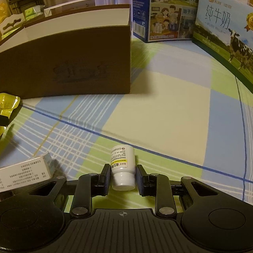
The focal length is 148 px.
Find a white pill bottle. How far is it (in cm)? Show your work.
Location: (123, 167)
Edges: (121, 145), (125, 191)
Size in the image = sqrt((125 - 121)**2 + (191 - 145)**2) = 46 px
Real size ~ 4.4 cm
Depth = focal length * real size / size in the image = 148 * 4.4 / 46 = 14.2 cm
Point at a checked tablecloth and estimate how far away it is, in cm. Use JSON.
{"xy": [162, 118], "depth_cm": 21.4}
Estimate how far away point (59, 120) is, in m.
0.220
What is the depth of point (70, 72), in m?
0.206
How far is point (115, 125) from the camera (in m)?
0.210
